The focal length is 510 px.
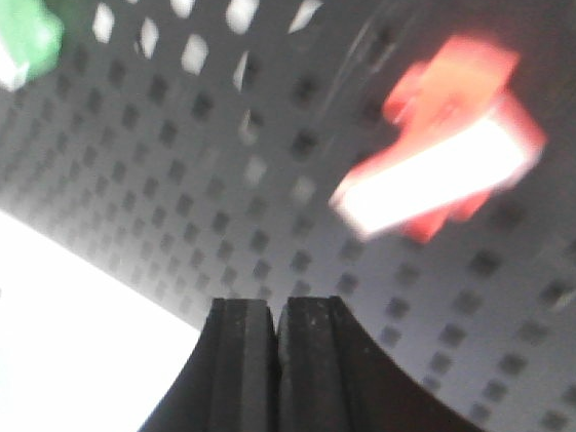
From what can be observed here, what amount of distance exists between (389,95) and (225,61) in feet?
0.156

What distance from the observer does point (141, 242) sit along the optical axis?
0.233 metres

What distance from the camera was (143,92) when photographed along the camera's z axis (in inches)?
6.61

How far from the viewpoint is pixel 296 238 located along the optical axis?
0.174 m

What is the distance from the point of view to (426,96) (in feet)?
0.393

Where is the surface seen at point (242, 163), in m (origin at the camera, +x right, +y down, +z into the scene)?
(-0.015, -0.017, 0.166)

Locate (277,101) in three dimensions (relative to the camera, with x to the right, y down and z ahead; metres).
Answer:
(-0.003, -0.033, 0.143)

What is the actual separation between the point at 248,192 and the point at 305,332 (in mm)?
85

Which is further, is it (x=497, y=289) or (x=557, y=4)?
(x=497, y=289)

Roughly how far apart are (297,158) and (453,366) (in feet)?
0.277

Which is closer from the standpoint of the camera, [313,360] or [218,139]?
[313,360]

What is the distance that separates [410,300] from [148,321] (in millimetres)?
155

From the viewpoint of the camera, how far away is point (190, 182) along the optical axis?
0.186 m

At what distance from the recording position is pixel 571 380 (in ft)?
0.492

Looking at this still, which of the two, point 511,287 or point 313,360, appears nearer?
point 313,360

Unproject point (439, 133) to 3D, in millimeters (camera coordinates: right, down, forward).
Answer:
(33, -18, 113)

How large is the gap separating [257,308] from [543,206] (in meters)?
0.075

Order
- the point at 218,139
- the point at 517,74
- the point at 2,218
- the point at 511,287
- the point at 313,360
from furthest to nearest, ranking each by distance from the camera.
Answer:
1. the point at 2,218
2. the point at 218,139
3. the point at 511,287
4. the point at 517,74
5. the point at 313,360

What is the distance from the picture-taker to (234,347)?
9.1cm

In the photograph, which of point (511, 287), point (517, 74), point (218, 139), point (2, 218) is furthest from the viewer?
point (2, 218)

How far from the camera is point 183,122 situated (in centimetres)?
16.8

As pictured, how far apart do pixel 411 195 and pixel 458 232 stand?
2.4 centimetres

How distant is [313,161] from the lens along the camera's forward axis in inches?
5.94
